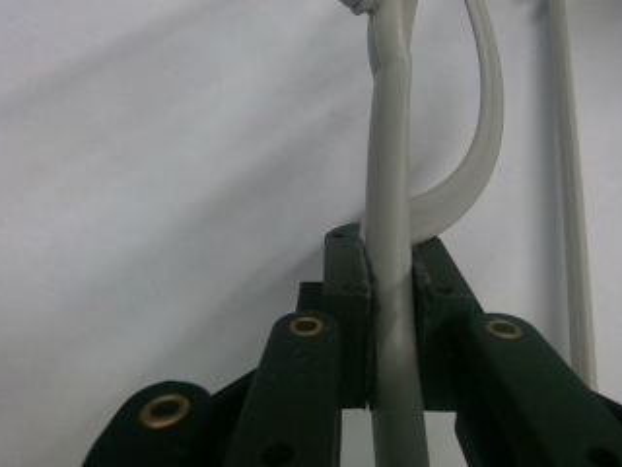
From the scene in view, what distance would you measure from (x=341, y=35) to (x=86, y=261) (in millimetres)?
152

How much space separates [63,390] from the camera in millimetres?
140

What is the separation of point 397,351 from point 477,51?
0.566 ft

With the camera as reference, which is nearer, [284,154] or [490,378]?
[490,378]

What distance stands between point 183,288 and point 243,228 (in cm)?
3.1

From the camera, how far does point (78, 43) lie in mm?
206

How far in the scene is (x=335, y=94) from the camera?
19.1cm

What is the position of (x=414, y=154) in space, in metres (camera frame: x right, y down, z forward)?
(0.044, -0.033, 0.177)

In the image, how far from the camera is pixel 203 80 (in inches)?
7.69

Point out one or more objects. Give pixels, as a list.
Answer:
- grey hanger [389,244]

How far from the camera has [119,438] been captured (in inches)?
2.09

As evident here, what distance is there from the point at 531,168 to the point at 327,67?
0.103 m

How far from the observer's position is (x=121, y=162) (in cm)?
17.7

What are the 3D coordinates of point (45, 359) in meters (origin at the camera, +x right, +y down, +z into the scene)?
(-0.087, 0.041, 0.145)

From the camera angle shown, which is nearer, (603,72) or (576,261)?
(576,261)

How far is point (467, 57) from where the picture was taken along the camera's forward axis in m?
0.200

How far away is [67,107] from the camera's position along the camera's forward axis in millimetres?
190
